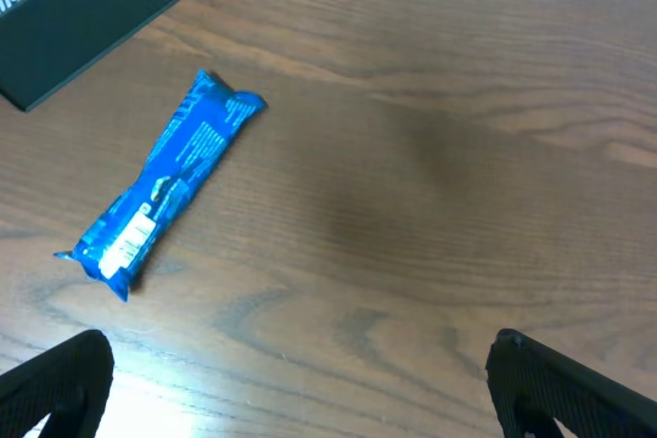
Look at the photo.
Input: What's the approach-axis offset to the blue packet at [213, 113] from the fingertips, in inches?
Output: 8.6
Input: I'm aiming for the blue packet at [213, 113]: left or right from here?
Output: left
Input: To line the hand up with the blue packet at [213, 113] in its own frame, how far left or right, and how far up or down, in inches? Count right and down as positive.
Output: (-2.4, -0.8)
